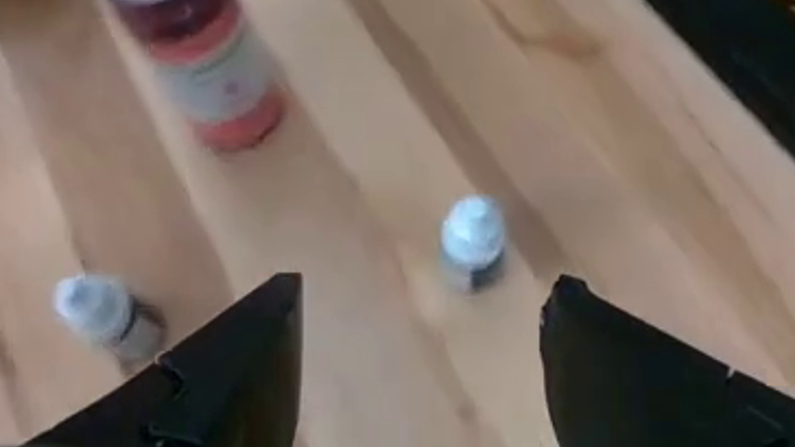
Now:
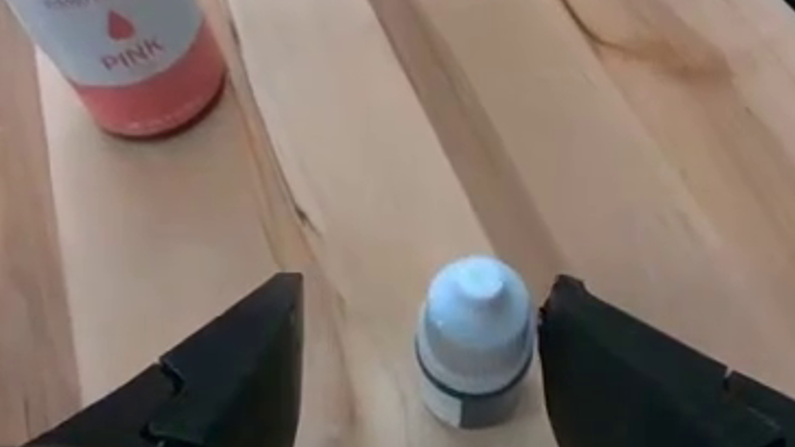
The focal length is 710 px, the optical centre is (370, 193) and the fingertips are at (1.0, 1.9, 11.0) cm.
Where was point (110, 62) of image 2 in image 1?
[224, 108]
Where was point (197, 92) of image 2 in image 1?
[271, 113]
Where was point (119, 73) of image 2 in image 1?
[227, 113]
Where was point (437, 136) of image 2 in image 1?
[429, 121]
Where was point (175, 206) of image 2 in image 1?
[269, 188]
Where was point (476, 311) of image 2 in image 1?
[474, 224]
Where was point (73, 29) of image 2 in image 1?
[207, 95]
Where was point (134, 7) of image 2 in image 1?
[238, 76]
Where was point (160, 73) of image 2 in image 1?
[252, 108]
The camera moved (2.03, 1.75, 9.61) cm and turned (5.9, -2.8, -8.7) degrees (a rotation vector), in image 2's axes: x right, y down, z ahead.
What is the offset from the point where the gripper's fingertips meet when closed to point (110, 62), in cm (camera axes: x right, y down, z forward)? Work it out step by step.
Same point in image 1: (224, 108)
Lens distortion: small
With the camera's turn undone = (224, 108) rotated by (-5.9, 2.8, 8.7) degrees = (270, 164)
Shift in x = 270 - 110 = 160 px
Pixels from centre = 270 - 370 = -100 px
Depth = (focal length * move right - pixels from centre * move ahead) / shift = (710 * 2.03 - (-100) * 9.61) / 160 = (1441.3 - (-961)) / 160 = 2402.3 / 160 = 15.0 cm
Right of the camera = (x - centre x) * depth / focal length = (110 - 370) * 15.0 / 710 = -5.5 cm
Down from the camera = (y - centre y) * depth / focal length = (62 - 193) * 15.0 / 710 = -2.8 cm
From the fingertips = (right, down, depth) - fingertips = (-5.5, -2.8, 15.0) - (1.0, 1.9, 11.0) = (-6.5, -4.7, 4.0) cm
Between the fingers? no
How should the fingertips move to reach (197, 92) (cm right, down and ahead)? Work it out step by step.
Same point in image 1: (271, 113)
Lens distortion: small
With the camera's turn undone = (271, 113) rotated by (-5.9, 2.8, 8.7) degrees = (314, 175)
Shift in x = 314 - 197 = 117 px
Pixels from centre = 314 - 370 = -56 px
Depth = (focal length * move right - pixels from centre * move ahead) / shift = (710 * 2.03 - (-56) * 9.61) / 117 = (1441.3 - (-538.16)) / 117 = 1979.46 / 117 = 16.9 cm
Right of the camera = (x - centre x) * depth / focal length = (197 - 370) * 16.9 / 710 = -4.1 cm
Down from the camera = (y - centre y) * depth / focal length = (92 - 193) * 16.9 / 710 = -2.4 cm
From the fingertips = (right, down, depth) - fingertips = (-4.1, -2.4, 16.9) - (1.0, 1.9, 11.0) = (-5.1, -4.3, 5.9) cm
Between the fingers? no
